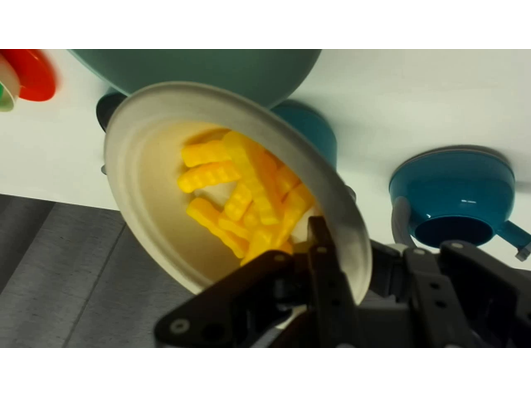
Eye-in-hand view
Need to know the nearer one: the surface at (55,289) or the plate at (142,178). plate at (142,178)
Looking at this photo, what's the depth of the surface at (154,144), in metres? 0.182
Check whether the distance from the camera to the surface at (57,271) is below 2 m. Yes.
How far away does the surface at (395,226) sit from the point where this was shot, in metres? 0.342
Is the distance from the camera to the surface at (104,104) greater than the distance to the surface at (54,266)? No.
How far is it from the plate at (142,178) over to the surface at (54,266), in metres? 0.858
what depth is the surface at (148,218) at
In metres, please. 0.215
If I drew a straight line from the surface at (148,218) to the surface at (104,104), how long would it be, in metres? 0.187
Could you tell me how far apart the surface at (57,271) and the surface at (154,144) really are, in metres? 0.880
